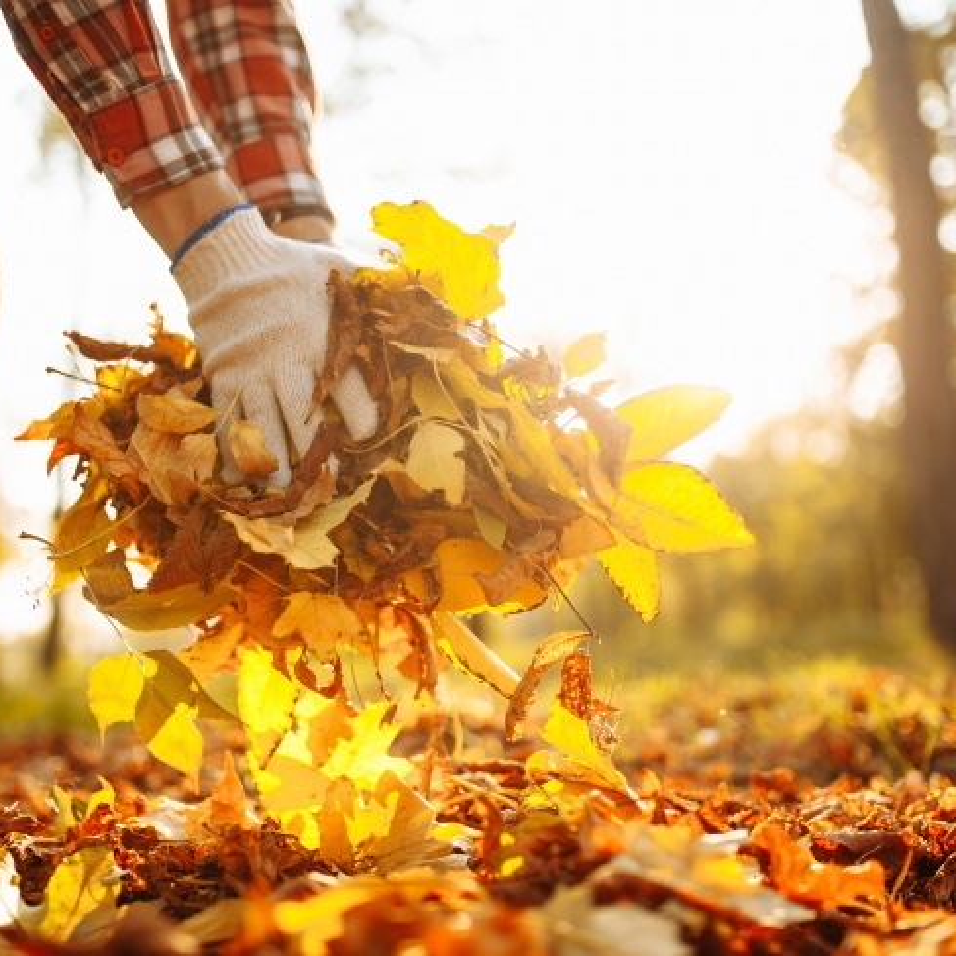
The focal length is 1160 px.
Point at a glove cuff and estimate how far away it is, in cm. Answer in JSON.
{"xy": [224, 252], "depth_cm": 83.9}
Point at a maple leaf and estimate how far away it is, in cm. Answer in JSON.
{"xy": [446, 256], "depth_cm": 79.9}
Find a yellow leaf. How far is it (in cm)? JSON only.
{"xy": [167, 607], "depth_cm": 75.6}
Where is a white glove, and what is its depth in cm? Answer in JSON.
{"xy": [267, 332], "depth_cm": 80.5}
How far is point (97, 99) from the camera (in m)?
0.85
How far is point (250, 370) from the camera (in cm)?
80.7
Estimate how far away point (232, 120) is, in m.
1.05
